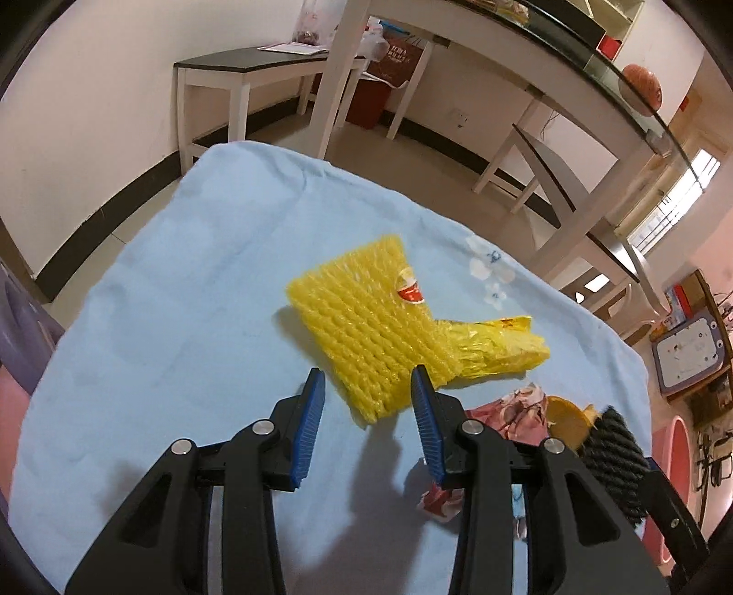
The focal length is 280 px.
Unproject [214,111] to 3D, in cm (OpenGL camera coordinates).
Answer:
(-56.9, 70.0, -75.2)

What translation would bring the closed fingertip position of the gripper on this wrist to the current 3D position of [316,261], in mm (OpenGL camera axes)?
(-29, 57, -27)

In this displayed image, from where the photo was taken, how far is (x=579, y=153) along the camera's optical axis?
1131 mm

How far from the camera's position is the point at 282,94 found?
110.8 cm

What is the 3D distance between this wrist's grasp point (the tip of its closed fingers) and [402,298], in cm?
4.0

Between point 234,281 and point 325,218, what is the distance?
71 millimetres

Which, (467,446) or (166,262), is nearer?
(467,446)

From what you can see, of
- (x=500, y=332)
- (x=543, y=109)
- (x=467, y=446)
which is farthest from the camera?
(x=543, y=109)

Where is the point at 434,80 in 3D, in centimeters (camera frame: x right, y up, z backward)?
(36.9, 122.5, -117.8)

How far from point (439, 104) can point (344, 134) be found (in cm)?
58.8

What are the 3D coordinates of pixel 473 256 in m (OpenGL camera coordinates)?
(0.077, 0.032, -0.194)

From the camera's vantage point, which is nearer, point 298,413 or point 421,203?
point 298,413

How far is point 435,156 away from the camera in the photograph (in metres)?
1.440

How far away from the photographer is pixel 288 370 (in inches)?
4.88

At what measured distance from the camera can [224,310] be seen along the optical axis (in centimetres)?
12.7

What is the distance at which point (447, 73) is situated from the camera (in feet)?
3.694

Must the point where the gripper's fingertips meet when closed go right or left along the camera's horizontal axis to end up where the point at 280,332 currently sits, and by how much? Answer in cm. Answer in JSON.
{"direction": "left", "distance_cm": 4.2}

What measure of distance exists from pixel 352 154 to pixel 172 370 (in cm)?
130.1

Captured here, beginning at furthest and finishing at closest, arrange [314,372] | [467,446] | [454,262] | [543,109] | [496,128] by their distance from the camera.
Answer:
[496,128] → [543,109] → [454,262] → [314,372] → [467,446]

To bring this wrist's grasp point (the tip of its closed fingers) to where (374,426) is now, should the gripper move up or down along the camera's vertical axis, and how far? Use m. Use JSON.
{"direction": "down", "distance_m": 0.024}

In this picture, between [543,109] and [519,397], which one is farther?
[543,109]

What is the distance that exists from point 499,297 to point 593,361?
12.8 centimetres

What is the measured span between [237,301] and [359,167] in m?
1.165

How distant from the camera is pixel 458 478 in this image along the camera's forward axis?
63 millimetres

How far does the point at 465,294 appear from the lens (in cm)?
18.0

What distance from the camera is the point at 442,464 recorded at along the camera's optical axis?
0.217 feet

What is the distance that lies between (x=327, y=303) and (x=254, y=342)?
0.040 meters
